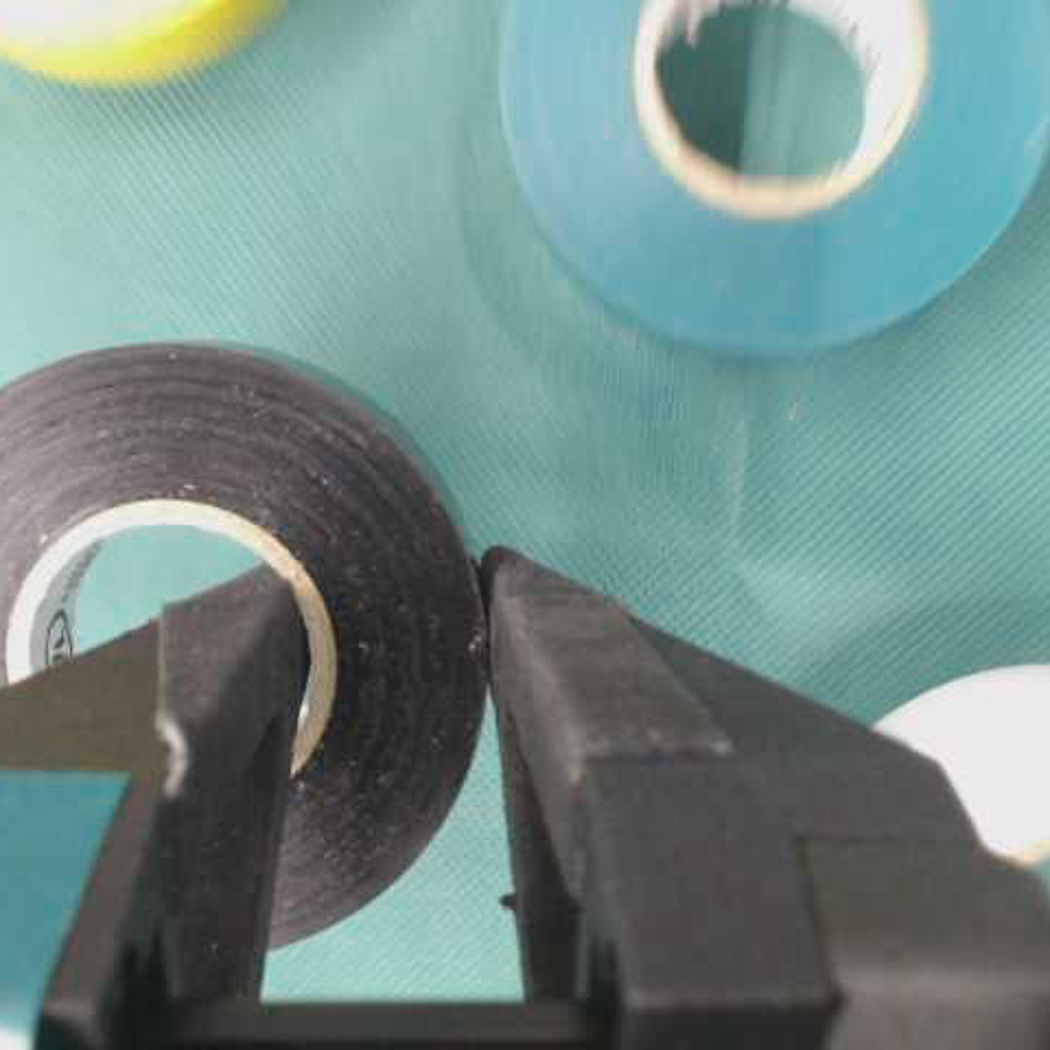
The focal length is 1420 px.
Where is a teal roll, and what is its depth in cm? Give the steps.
Location: (757, 267)
Edge pixels: (519, 178), (1035, 178)
Span in the image = 1035 - 519 = 516 px
True span ≈ 6.6 cm
Depth = focal length · true span / span in the image = 1420 · 6.6 / 516 = 18.2 cm
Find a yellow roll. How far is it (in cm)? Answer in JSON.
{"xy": [86, 42], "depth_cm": 19.2}
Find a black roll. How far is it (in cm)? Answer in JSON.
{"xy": [222, 427], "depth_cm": 15.1}
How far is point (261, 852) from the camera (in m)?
0.131
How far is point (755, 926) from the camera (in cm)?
7.8
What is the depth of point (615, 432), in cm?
20.8
